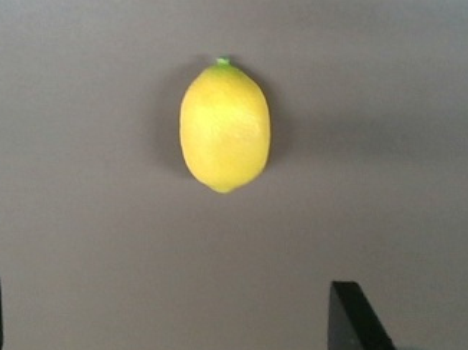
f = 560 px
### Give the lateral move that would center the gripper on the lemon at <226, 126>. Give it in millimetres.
right by 26 millimetres

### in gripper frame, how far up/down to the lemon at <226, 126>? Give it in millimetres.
up by 26 millimetres

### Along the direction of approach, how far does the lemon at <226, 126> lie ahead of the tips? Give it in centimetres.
20.2 centimetres

